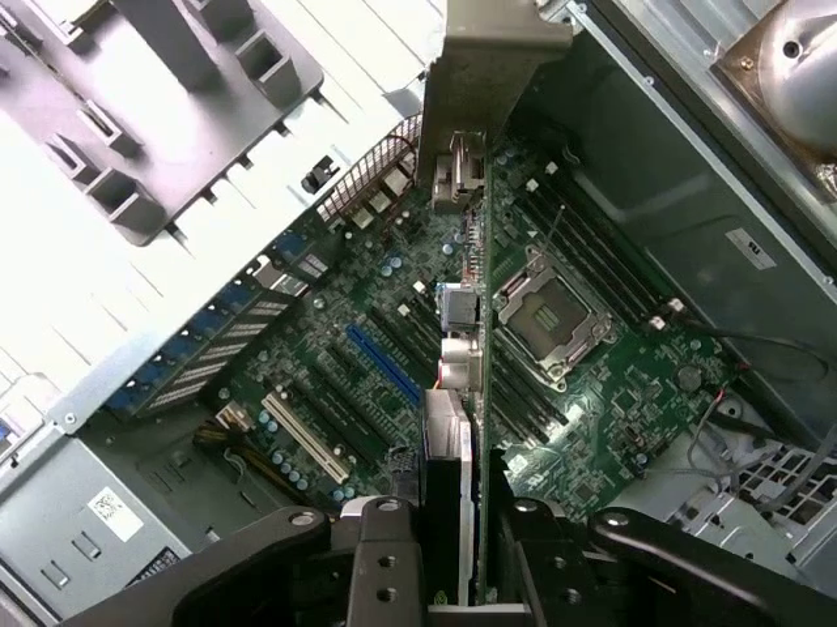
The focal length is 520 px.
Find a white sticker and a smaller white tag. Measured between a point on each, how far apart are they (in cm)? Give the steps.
White sticker: pixel (115, 514), depth ≈ 24.7 cm
Smaller white tag: pixel (750, 246), depth ≈ 29.9 cm
Gap in the image plane ≈ 36.8 cm
Depth gap = 29.9 - 24.7 = 5.2 cm
Total distance = √(gap in the image plane² + depth gap²) = √(36.8² + 5.2²) = 37.2 cm
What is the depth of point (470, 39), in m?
0.094
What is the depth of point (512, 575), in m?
0.094
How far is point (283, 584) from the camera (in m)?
0.097
